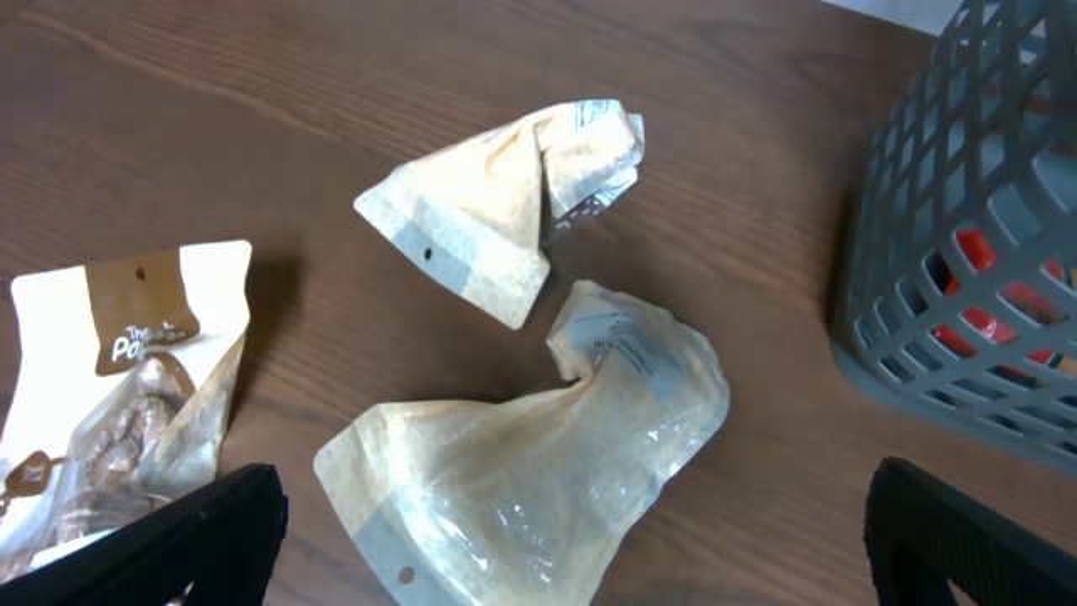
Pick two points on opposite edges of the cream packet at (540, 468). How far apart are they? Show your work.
Physical size ≈ 21.1 cm
Opposite edges: (374, 570), (716, 361)
Size in pixels = √((716 − 374)² + (570 − 361)²) = 401 px
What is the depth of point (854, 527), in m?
0.31
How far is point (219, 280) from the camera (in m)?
0.29
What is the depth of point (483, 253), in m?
0.32
